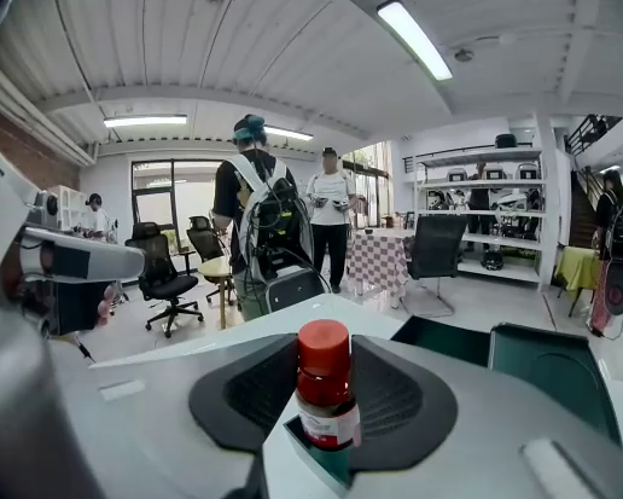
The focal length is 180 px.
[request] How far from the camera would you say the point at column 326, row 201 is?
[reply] Around 2.06m.
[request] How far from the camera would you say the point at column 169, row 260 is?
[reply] Around 1.93m.
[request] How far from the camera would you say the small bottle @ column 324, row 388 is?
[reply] Around 0.09m.
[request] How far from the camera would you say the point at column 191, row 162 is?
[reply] Around 3.60m.
